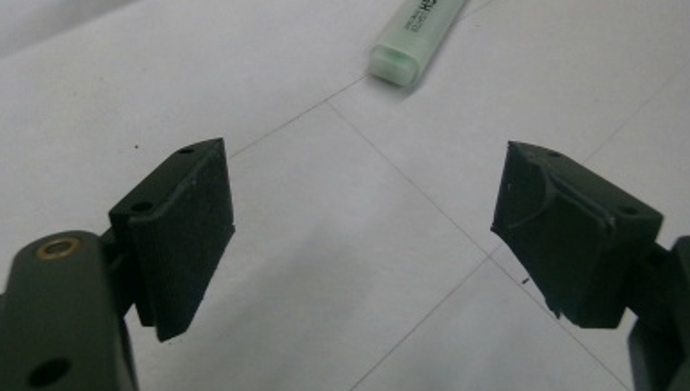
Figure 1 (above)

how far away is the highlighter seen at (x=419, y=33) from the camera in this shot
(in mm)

177 mm

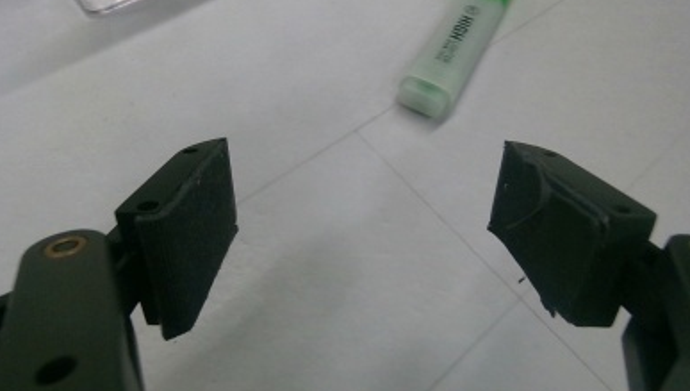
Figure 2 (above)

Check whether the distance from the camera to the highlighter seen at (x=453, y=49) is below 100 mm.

No

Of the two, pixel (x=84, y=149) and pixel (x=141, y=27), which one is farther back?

Pixel (x=141, y=27)

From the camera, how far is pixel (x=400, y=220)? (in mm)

150 mm

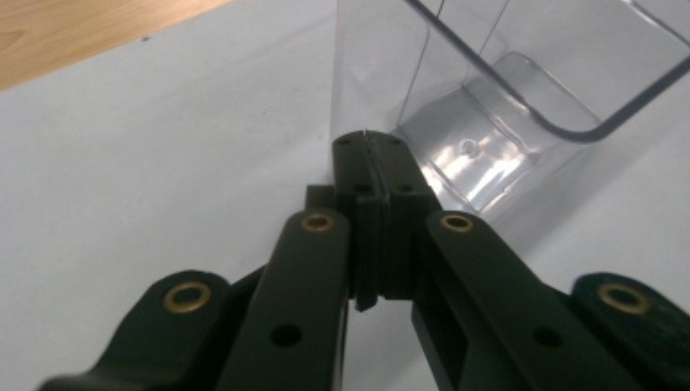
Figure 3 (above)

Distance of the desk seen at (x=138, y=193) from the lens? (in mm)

157 mm

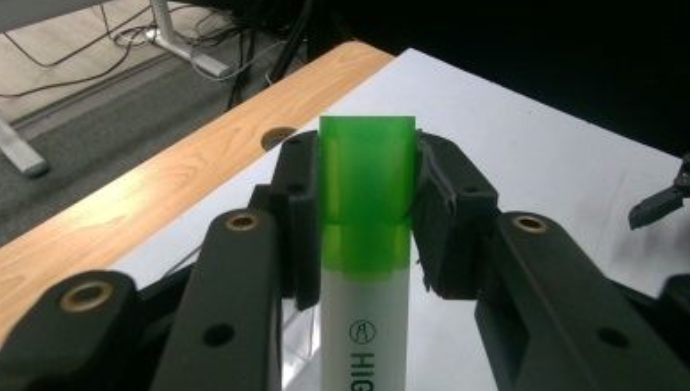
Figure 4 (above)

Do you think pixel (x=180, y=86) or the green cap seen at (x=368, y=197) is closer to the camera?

The green cap seen at (x=368, y=197)

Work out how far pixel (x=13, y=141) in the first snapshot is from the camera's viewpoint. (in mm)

150 mm

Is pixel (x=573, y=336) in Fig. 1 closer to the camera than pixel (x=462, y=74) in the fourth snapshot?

Yes

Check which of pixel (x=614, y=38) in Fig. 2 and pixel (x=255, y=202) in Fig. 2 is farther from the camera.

Pixel (x=614, y=38) in Fig. 2

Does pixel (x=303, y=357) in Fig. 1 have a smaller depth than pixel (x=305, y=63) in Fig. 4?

Yes

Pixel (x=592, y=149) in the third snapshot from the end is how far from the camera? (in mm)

170 mm

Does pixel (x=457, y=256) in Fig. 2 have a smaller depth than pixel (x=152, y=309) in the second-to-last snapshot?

No

